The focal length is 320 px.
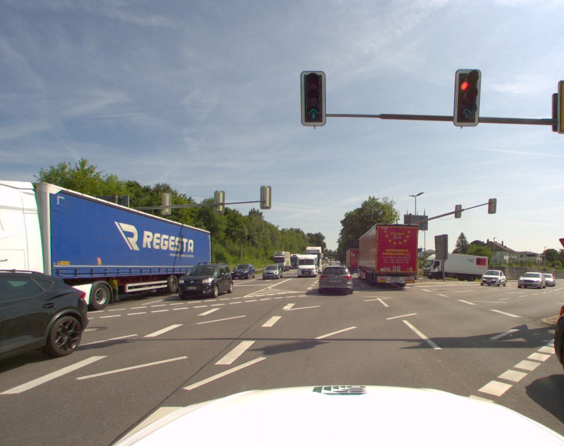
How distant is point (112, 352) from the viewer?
610cm

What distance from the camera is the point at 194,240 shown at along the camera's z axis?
2169 cm

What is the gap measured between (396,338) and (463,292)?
45.0 ft

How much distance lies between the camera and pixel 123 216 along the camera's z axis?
1474 cm

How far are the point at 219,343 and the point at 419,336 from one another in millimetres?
4028

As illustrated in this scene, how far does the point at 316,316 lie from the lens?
29.3ft

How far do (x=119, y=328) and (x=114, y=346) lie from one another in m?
2.17

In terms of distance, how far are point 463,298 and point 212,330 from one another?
451 inches

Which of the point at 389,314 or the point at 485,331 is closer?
the point at 485,331

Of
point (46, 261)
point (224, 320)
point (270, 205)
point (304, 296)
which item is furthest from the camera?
point (270, 205)

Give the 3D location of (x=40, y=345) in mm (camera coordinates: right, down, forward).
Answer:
(-3821, 1978, 5720)

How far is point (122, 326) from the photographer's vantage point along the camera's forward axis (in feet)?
28.8

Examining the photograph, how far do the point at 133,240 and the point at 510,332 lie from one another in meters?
14.7

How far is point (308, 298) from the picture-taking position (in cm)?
1401

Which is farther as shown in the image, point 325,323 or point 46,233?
point 46,233

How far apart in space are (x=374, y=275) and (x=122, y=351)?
56.9 feet

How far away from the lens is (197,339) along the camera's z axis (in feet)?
22.2

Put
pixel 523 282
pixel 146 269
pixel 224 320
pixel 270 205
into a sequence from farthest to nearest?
pixel 523 282 → pixel 270 205 → pixel 146 269 → pixel 224 320

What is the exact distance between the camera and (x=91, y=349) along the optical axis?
21.6 feet

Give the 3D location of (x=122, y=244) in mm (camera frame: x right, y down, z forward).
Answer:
(-6352, 940, 14503)

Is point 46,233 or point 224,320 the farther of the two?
point 46,233

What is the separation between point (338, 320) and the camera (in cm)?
829

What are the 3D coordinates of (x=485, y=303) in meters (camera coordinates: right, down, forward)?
(8.17, 3.14, 11.58)
